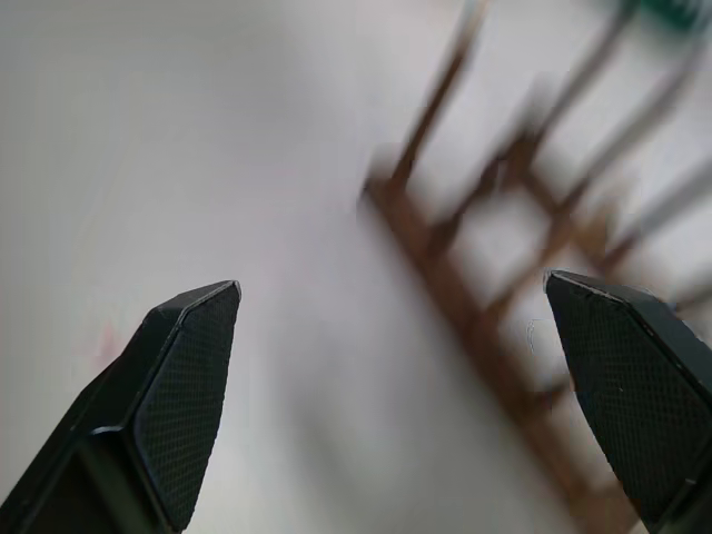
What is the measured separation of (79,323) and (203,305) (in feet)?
0.369

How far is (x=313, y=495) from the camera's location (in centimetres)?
15.3

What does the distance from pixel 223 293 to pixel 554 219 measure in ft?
0.686

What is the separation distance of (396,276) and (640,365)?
144mm

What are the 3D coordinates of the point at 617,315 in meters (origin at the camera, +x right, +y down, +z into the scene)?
(0.046, 0.008, 0.075)

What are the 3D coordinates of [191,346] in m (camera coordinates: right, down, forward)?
(-0.027, 0.014, 0.074)

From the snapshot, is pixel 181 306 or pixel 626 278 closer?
pixel 181 306

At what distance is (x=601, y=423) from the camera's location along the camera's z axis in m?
0.080

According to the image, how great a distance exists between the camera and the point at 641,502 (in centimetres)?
6.9

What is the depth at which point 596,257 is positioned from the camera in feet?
0.764

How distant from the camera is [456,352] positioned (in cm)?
19.6

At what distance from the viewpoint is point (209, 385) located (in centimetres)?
8.2

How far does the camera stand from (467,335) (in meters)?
0.188

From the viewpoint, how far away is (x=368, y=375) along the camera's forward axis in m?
0.181

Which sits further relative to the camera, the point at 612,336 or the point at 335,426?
the point at 335,426

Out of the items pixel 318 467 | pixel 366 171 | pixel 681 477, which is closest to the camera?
pixel 681 477

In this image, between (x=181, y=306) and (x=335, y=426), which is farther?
(x=335, y=426)

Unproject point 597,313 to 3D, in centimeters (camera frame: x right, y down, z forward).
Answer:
(4.6, 0.9, 8.1)

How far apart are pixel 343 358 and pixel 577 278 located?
0.353 feet

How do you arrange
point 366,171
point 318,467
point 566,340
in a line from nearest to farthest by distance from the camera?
point 566,340, point 318,467, point 366,171

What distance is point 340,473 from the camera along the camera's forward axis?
0.521 ft

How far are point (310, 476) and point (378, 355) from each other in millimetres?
55
